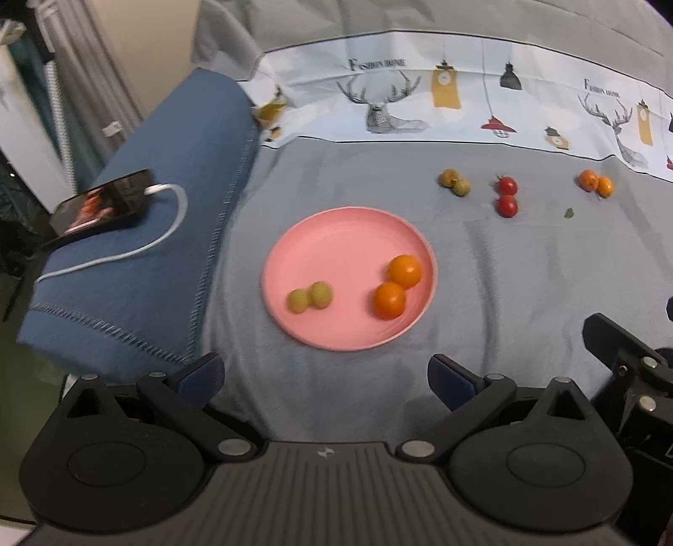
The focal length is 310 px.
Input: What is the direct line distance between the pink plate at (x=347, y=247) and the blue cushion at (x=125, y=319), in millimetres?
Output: 273
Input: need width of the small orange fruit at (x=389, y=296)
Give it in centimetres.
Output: 3.4
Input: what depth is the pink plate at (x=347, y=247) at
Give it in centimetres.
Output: 39.8
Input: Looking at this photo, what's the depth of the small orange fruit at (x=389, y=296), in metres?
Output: 0.323
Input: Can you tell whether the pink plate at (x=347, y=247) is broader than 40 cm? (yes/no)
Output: no
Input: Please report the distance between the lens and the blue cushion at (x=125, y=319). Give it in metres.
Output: 0.239
